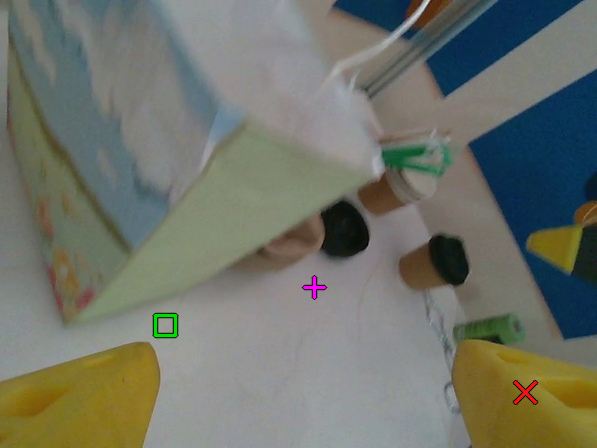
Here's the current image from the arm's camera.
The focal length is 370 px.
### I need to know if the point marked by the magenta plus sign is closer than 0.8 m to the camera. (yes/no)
yes

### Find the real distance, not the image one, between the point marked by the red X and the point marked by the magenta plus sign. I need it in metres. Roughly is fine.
roughly 0.46 m

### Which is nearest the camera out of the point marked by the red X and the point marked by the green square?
the point marked by the red X

